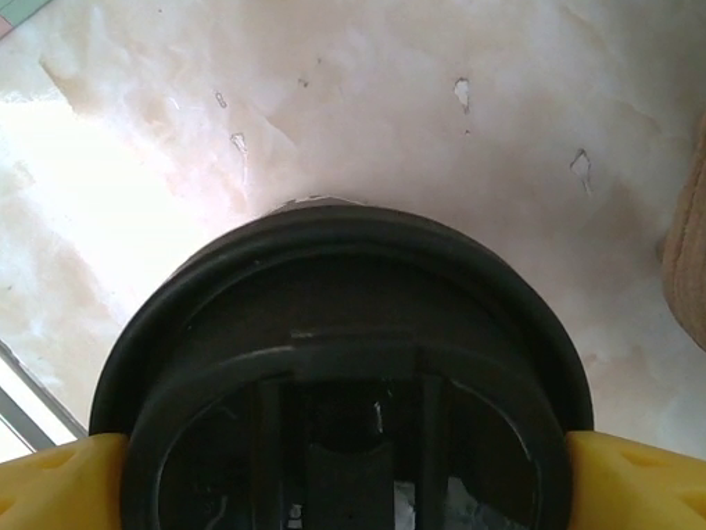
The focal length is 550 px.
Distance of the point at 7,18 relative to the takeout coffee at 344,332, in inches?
7 in

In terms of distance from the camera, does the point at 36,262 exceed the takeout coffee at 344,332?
yes

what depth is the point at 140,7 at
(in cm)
18 cm

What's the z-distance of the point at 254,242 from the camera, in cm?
9 cm

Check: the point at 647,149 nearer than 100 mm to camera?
no

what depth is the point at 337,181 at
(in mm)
197 mm

